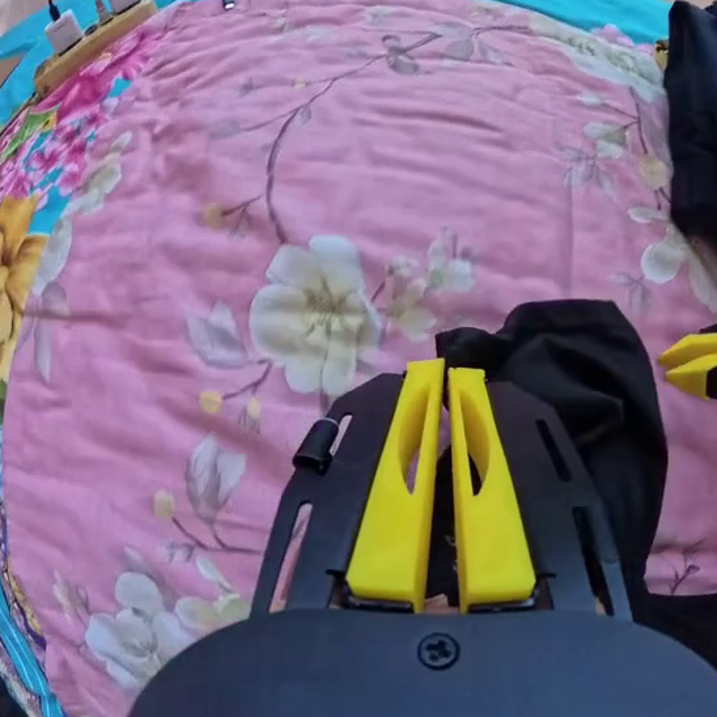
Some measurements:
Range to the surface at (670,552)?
Roughly 193 millimetres

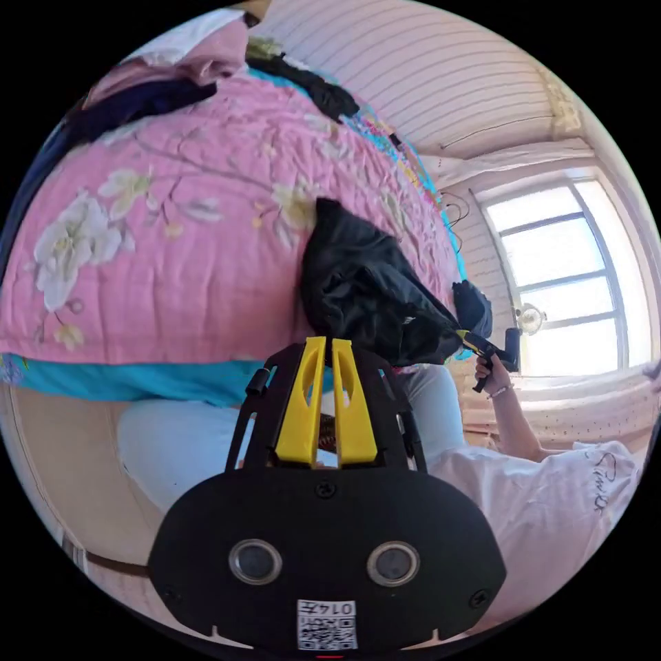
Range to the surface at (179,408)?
Roughly 183 millimetres

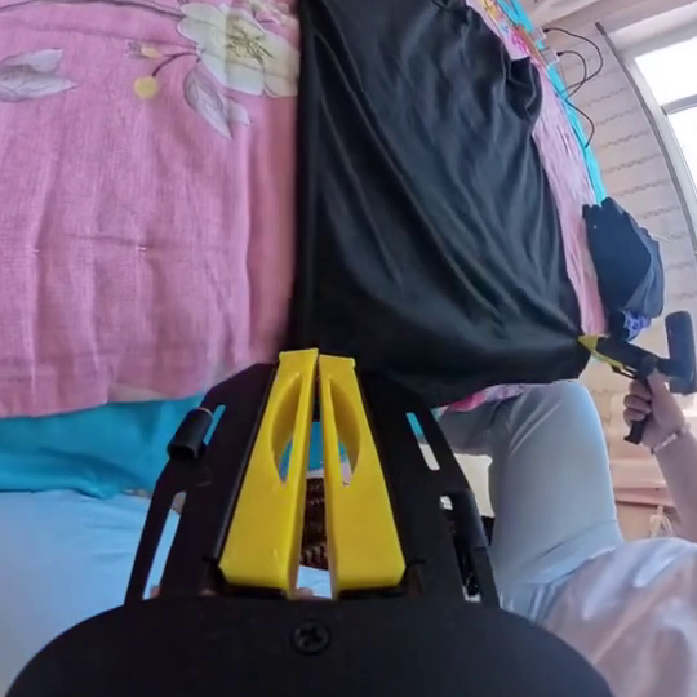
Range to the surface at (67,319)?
Roughly 145 millimetres

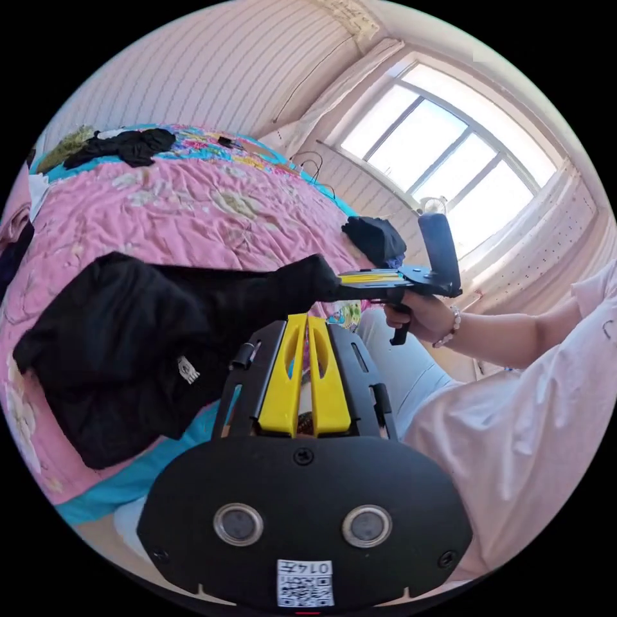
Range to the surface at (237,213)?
Roughly 481 millimetres

